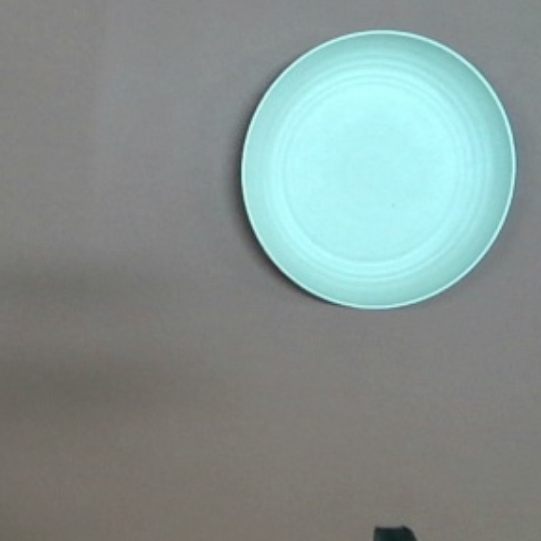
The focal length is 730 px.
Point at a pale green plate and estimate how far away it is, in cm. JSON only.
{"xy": [377, 159], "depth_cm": 60.3}
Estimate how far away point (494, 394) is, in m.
0.63
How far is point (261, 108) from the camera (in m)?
0.58
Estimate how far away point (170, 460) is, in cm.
64.1
